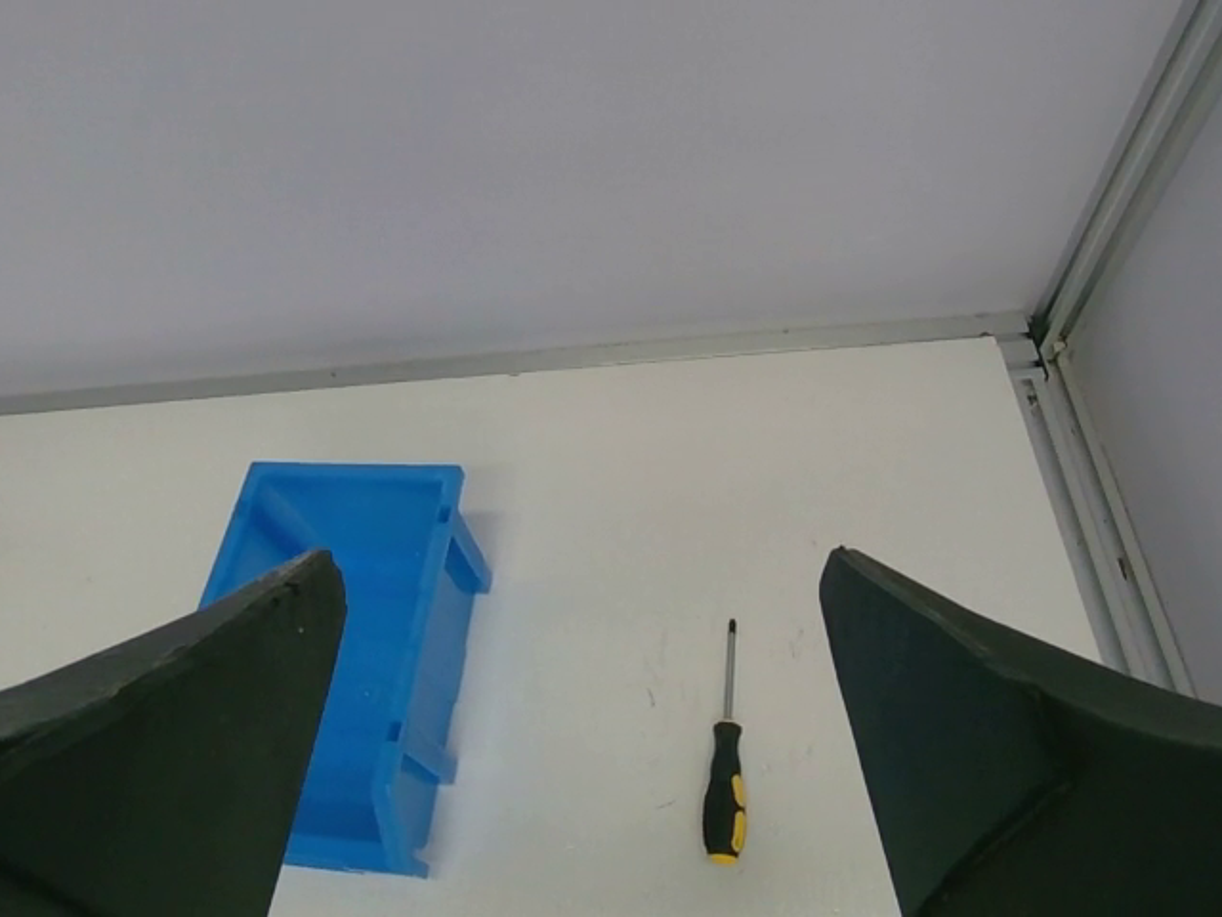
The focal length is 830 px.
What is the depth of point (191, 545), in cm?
66.8
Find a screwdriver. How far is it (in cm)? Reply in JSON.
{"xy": [722, 761], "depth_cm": 50.8}
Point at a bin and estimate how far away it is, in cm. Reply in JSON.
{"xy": [373, 575], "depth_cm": 62.8}
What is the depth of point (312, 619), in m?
0.132
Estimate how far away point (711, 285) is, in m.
0.656
